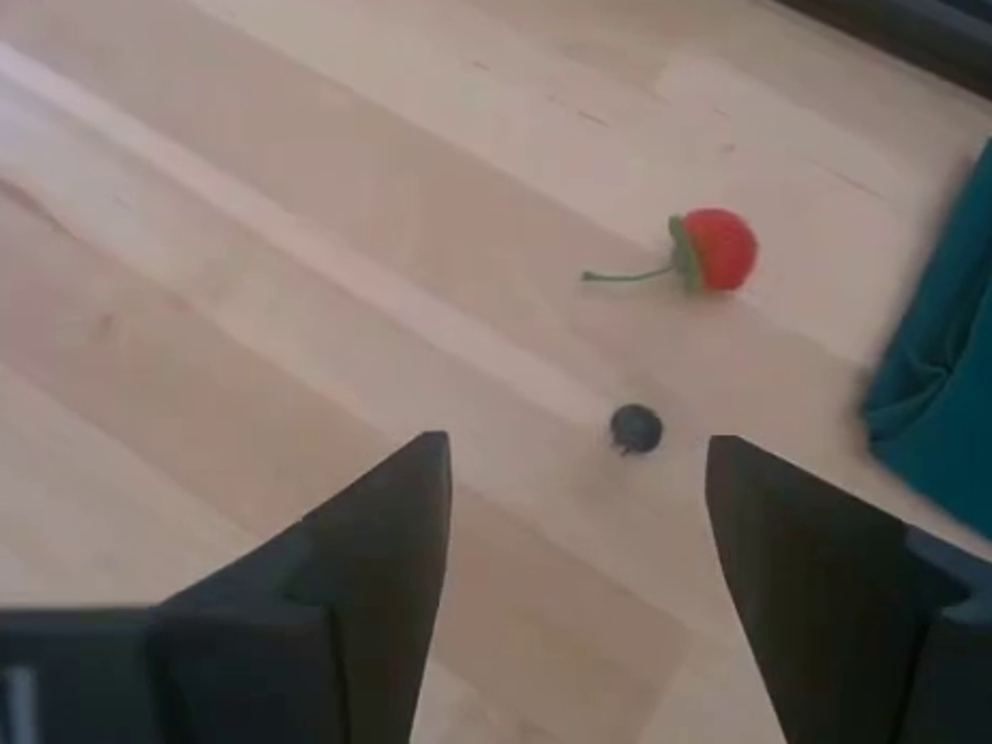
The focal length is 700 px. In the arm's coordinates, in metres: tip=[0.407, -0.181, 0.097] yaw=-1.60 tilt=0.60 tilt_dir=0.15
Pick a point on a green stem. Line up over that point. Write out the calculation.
Green stem: pixel (590, 275)
Going straight down, the gripper lands at: (599, 495)
Gap right in the image ~ -0.002 m
Gap up in the image ~ 0.068 m
Image right, in the arm's axes = (cos(yaw), sin(yaw)) = (cos(-1.60), sin(-1.60)) = (-0.029, -1.000)
Image up, in the arm's axes = (-sin(yaw), cos(yaw)) = (1.000, -0.029)
Move = gap right * image right + gap up * image up = -0.002 * (-0.029, -1.000) + 0.068 * (1.000, -0.029) = (0.068, 0.000) m
New position = tip + move = (0.407, -0.181) + (0.068, 0.000) = (0.475, -0.181) m
Length of the move = sqrt(0.068**2 + 0.000**2) = 0.068 m
Lined up to begin with (within 0.02 m)? 0.068 >= 0.02, so no
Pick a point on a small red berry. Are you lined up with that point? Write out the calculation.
Small red berry: pixel (712, 260)
Going straight down, the gripper lands at: (599, 495)
Gap right in the image ~ 0.035 m
Gap up in the image ~ 0.069 m
Image right, in the arm's axes = (cos(yaw), sin(yaw)) = (cos(-1.60), sin(-1.60)) = (-0.029, -1.000)
Image up, in the arm's axes = (-sin(yaw), cos(yaw)) = (1.000, -0.029)
Move = gap right * image right + gap up * image up = 0.035 * (-0.029, -1.000) + 0.069 * (1.000, -0.029) = (0.068, -0.037) m
New position = tip + move = (0.407, -0.181) + (0.068, -0.037) = (0.475, -0.218) m
Length of the move = sqrt(0.068**2 + (-0.037)**2) = 0.077 m
Lined up (within 0.02 m)? 0.077 >= 0.02, so no
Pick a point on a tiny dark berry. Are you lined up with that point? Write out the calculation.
Tiny dark berry: pixel (637, 425)
Going straight down, the gripper lands at: (599, 495)
Gap right in the image ~ 0.011 m
Gap up in the image ~ 0.020 m
Image right, in the arm's axes = (cos(yaw), sin(yaw)) = (cos(-1.60), sin(-1.60)) = (-0.029, -1.000)
Image up, in the arm's axes = (-sin(yaw), cos(yaw)) = (1.000, -0.029)
Move = gap right * image right + gap up * image up = 0.011 * (-0.029, -1.000) + 0.020 * (1.000, -0.029) = (0.020, -0.012) m
New position = tip + move = (0.407, -0.181) + (0.020, -0.012) = (0.427, -0.193) m
Length of the move = sqrt(0.020**2 + (-0.012)**2) = 0.023 m
Lined up (within 0.02 m)? 0.023 >= 0.02, so no
